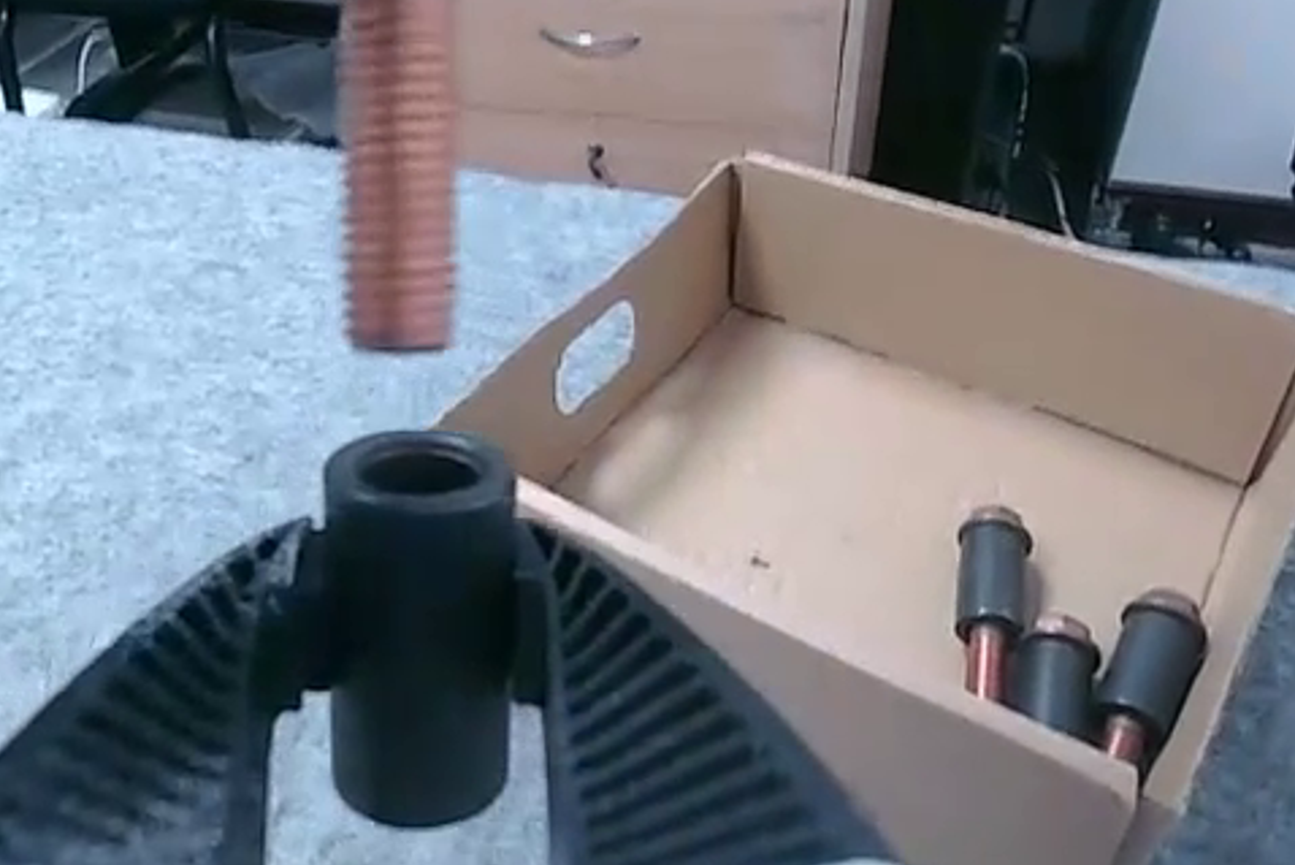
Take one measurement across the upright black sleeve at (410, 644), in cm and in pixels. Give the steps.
Physical size ≈ 4.2 cm
Edges: (404, 826), (418, 433)
Size in pixels = √((418 - 404)² + (826 - 433)²) = 393 px
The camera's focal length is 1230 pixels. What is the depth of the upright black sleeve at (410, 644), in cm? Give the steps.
Depth = focal length · physical size / size in pixels = 1230 · 4.2 / 393 = 13.1 cm
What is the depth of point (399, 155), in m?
0.111
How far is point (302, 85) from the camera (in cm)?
196.4
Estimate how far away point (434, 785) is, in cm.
13.0
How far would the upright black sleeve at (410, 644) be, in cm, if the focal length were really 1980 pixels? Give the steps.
Depth = focal length · physical size / size in pixels = 1980 · 4.2 / 393 = 21.2 cm
